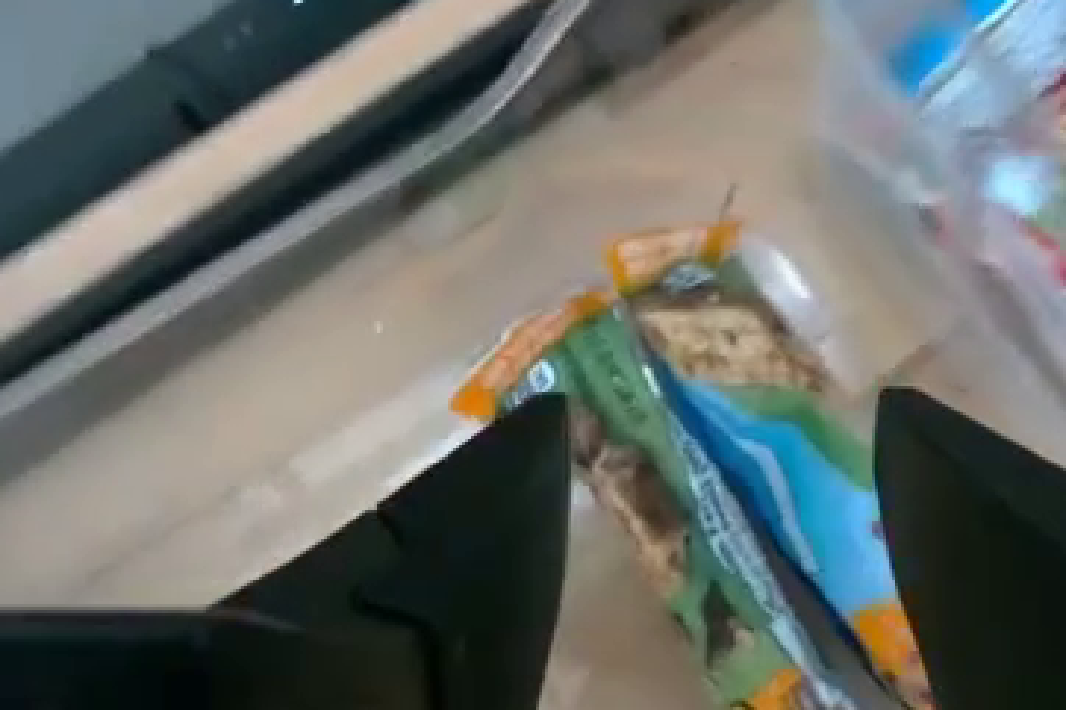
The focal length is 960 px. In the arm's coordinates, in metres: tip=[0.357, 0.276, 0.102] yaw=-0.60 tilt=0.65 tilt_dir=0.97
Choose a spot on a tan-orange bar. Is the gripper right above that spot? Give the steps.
Tan-orange bar: pixel (708, 455)
Where the gripper would land: (696, 488)
Offset right in the image ~ 0.003 m
Offset up in the image ~ 0.007 m
Image right, in the arm's axes = (cos(yaw), sin(yaw)) = (cos(-0.60), sin(-0.60)) = (0.825, -0.565)
Image up, in the arm's axes = (-sin(yaw), cos(yaw)) = (0.565, 0.825)
Move = offset right * image right + offset up * image up = 0.003 * (0.825, -0.565) + 0.007 * (0.565, 0.825) = (0.006, 0.004) m
Goal = tip + move = (0.357, 0.276) + (0.006, 0.004) = (0.363, 0.280) m
Length of the move = sqrt(0.006**2 + 0.004**2) = 0.007 m
Lined up (within 0.02 m)? 0.007 < 0.02, so yes
